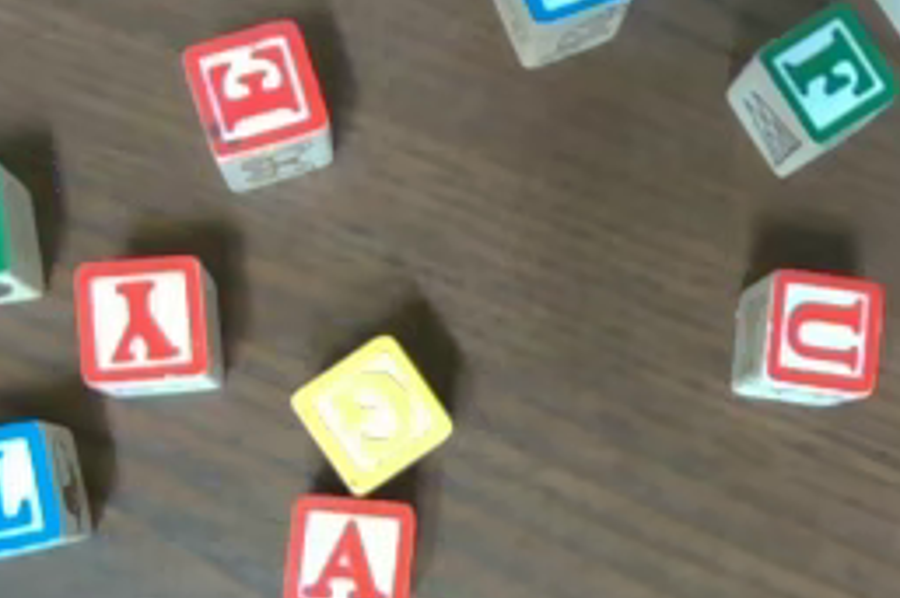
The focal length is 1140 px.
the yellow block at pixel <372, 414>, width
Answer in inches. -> ~1 inch
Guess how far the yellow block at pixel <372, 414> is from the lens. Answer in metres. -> ~0.28 metres
